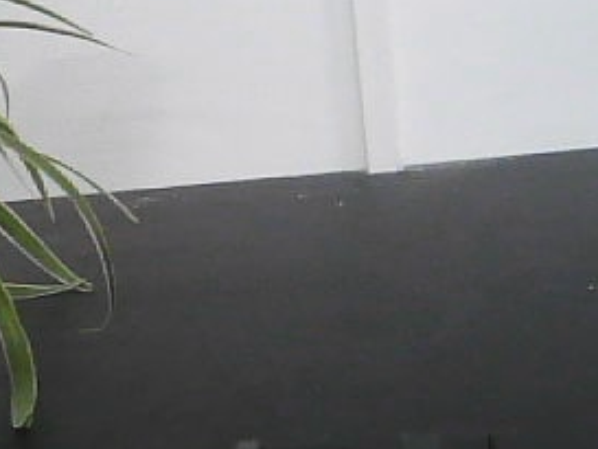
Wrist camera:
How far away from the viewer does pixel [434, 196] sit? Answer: approximately 78.8 centimeters
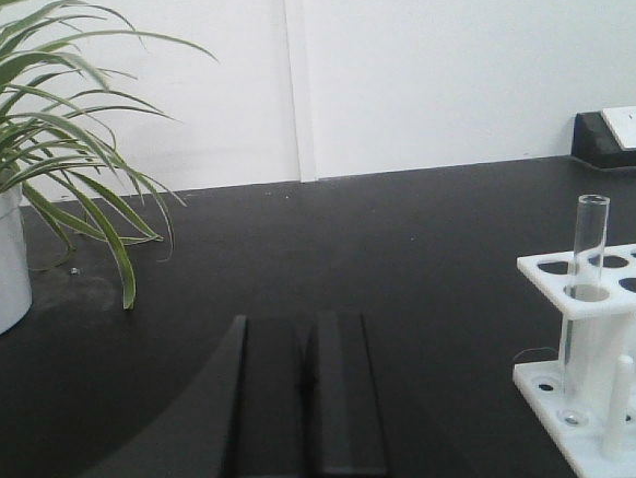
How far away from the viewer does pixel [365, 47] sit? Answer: approximately 80.3 centimeters
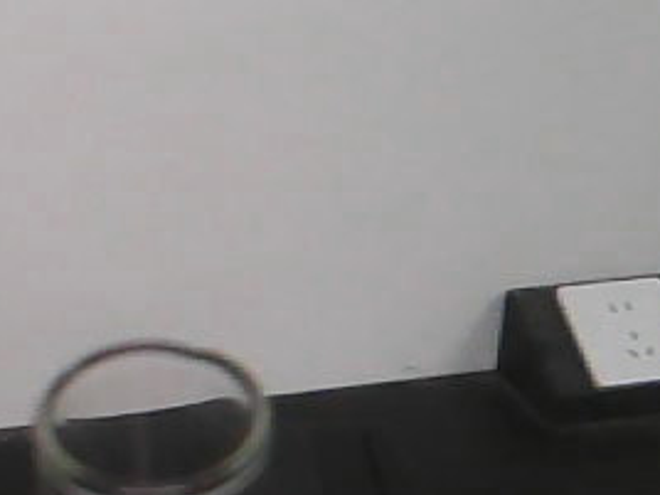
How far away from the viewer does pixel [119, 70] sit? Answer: approximately 78.1 centimeters
